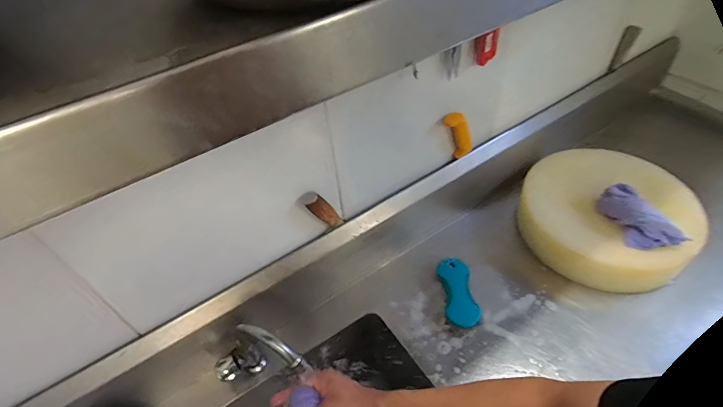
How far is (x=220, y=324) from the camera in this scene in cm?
74.1

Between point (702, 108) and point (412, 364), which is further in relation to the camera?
point (702, 108)

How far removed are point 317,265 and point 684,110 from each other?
1.215 m

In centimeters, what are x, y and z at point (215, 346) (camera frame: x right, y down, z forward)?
(-27.1, 26.5, 74.3)

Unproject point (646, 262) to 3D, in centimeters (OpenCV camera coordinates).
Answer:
(55.8, 11.6, 78.4)

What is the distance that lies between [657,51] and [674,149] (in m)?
0.383

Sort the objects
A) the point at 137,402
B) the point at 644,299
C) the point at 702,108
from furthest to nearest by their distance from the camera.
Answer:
the point at 702,108
the point at 644,299
the point at 137,402

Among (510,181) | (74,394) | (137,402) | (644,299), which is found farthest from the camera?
(510,181)

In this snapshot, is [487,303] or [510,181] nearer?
[487,303]

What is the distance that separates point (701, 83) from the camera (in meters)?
1.130

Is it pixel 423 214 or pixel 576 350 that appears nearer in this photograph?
pixel 576 350

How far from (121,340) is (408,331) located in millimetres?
516

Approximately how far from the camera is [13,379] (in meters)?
0.600

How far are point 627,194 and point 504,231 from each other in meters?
0.263

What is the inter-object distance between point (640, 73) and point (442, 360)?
994 mm

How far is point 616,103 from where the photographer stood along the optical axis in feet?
4.006

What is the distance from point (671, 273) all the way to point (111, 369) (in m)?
1.020

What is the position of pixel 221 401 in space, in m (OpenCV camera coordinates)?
(-0.269, 0.379, 0.769)

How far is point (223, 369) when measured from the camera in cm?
73.6

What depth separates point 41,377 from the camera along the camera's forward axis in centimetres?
61.7

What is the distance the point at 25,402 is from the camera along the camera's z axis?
607mm

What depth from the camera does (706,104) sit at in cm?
117.7

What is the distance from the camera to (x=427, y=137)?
81.5cm
